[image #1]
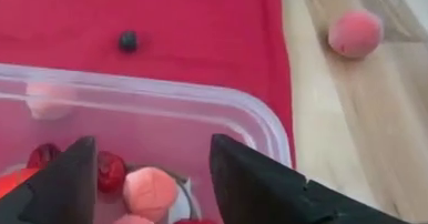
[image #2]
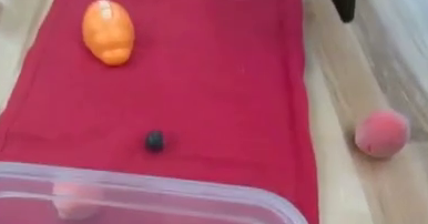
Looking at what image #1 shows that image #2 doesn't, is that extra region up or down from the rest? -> down
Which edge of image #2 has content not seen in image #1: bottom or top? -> top
